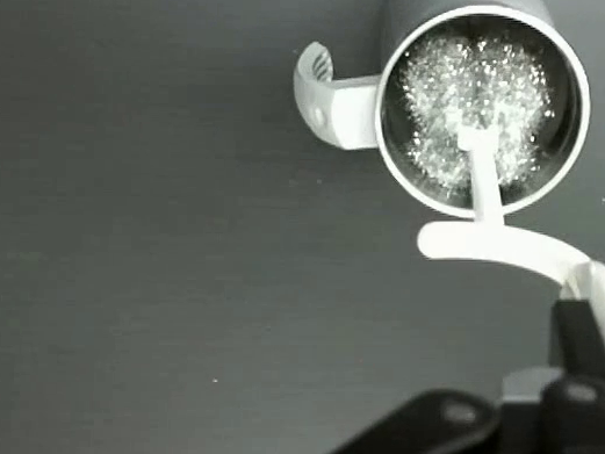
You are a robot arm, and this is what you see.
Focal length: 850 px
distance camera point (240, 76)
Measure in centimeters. 57.6 centimeters
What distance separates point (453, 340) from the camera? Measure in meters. 0.634 meters
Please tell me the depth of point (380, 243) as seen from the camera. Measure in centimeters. 61.0 centimeters
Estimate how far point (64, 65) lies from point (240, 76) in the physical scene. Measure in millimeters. 111 millimeters
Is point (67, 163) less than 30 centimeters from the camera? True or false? false
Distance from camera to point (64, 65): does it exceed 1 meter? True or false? false
